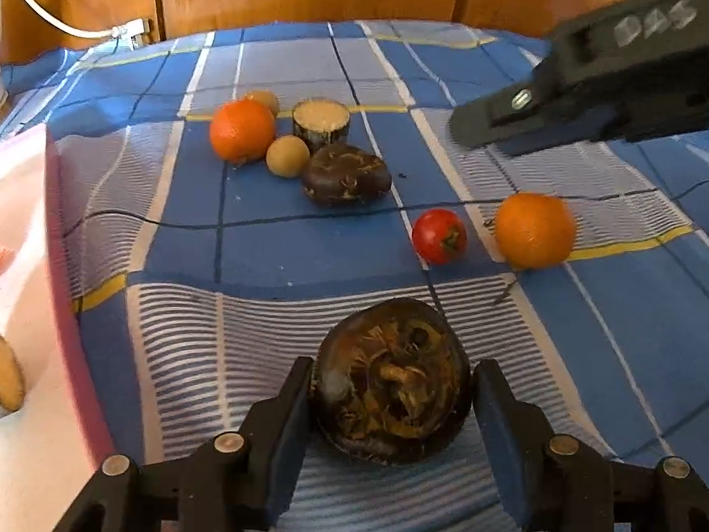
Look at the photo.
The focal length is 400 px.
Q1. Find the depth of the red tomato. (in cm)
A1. 17.3 centimeters

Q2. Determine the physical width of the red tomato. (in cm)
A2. 2.5 centimeters

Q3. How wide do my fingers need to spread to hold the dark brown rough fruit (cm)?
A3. 4.7 centimeters

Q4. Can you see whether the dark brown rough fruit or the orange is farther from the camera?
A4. the orange

